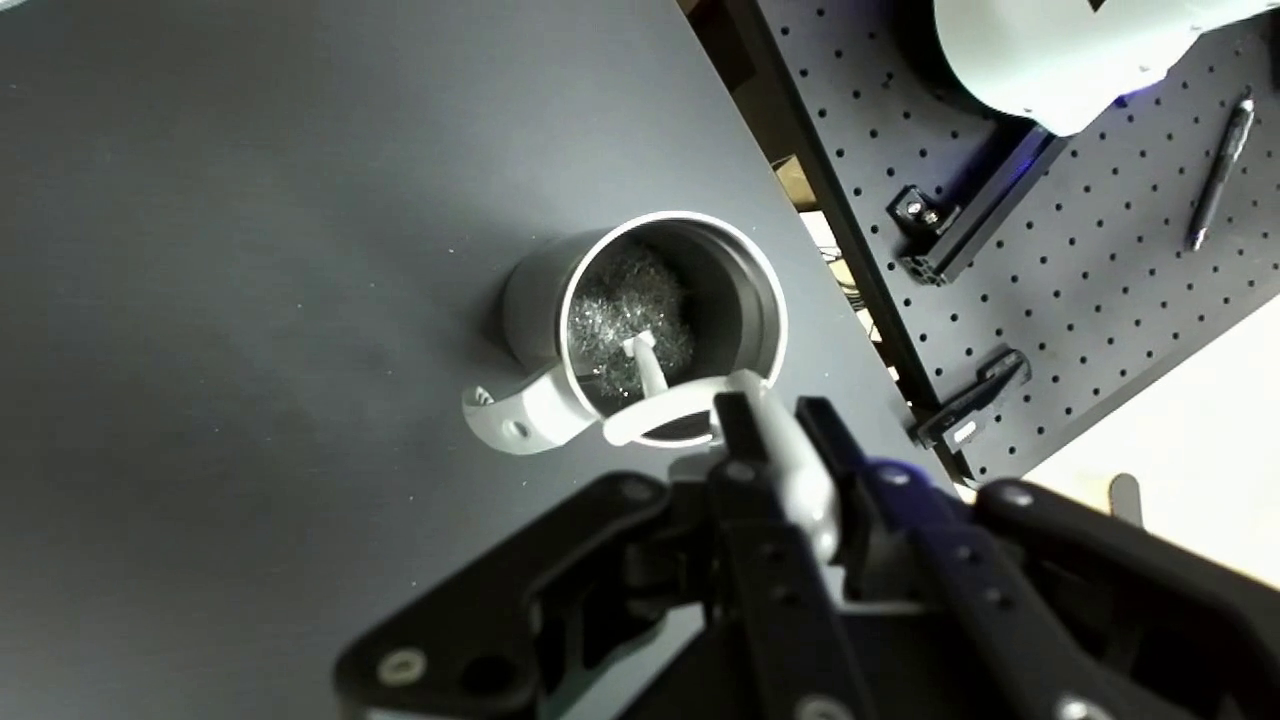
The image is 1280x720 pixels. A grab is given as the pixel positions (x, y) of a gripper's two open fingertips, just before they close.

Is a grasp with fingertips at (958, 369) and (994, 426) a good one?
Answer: Yes

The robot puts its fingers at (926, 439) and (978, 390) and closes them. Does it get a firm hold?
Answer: No

